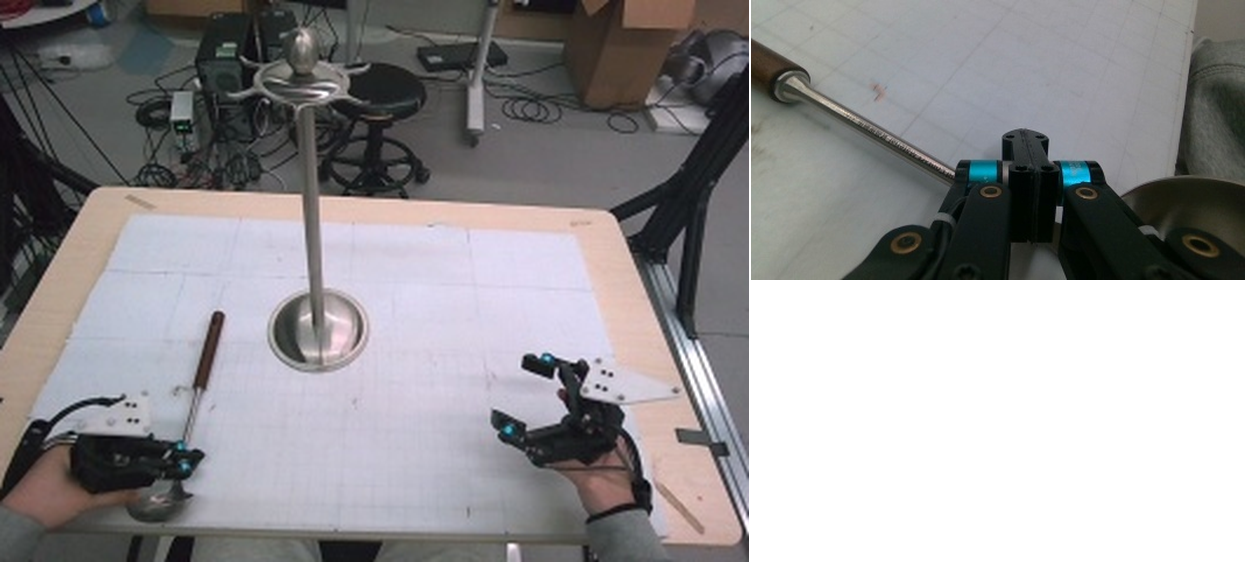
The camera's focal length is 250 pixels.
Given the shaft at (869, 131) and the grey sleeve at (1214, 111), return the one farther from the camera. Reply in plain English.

From the camera's viewpoint, the farther of the shaft at (869, 131) and the grey sleeve at (1214, 111) is the grey sleeve.

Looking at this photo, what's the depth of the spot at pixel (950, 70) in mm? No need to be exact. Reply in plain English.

By my estimate, the spot at pixel (950, 70) is 133 millimetres from the camera.

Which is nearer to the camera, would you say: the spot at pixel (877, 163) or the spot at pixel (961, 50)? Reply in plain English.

Of the spot at pixel (961, 50) and the spot at pixel (877, 163), the one nearer the lens is the spot at pixel (877, 163).

